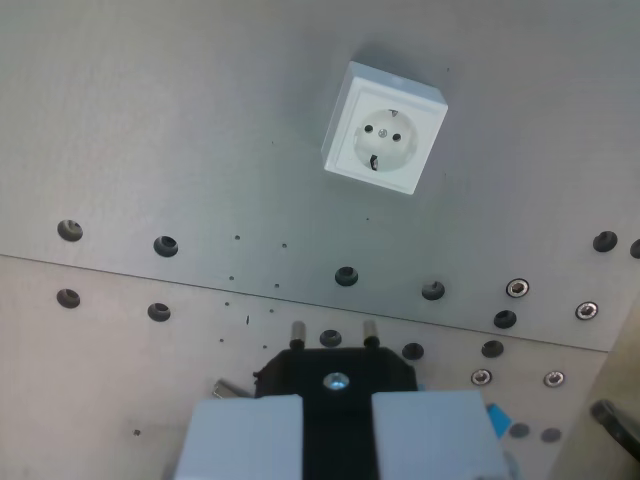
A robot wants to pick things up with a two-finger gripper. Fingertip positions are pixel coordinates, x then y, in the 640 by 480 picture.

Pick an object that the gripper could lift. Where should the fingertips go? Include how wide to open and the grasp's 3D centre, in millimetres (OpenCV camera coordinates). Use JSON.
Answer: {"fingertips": [[321, 108], [439, 143]], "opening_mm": 82, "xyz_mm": [37, -78, 396]}

